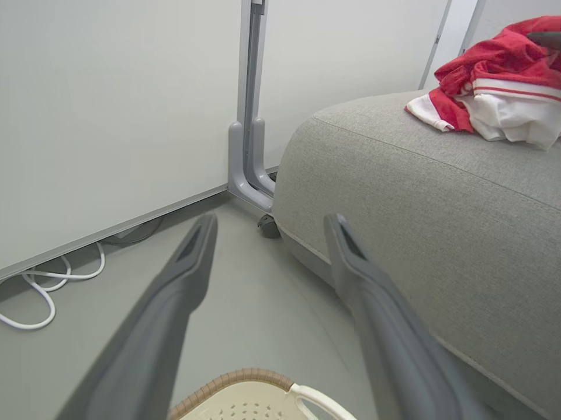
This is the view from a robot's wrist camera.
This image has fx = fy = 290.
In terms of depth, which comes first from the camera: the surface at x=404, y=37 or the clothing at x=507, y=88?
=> The clothing at x=507, y=88, it seems.
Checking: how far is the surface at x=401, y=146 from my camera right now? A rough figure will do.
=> Around 15 inches.
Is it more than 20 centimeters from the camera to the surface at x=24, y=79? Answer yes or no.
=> Yes
